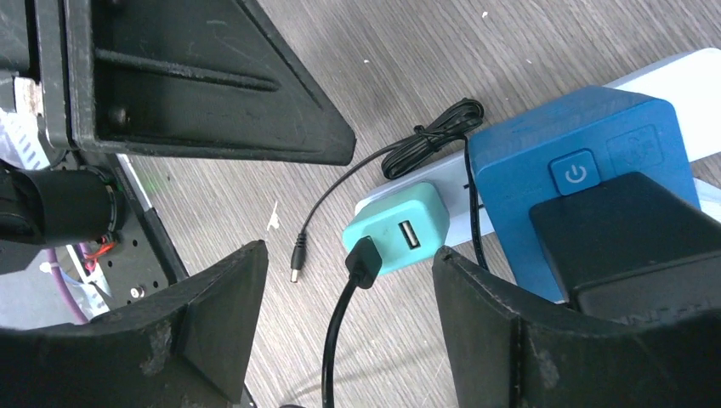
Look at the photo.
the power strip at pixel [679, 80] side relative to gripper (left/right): right
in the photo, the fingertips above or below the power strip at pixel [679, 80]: below
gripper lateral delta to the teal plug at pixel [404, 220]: 2.4 centimeters right
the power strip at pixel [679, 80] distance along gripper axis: 5.9 centimeters
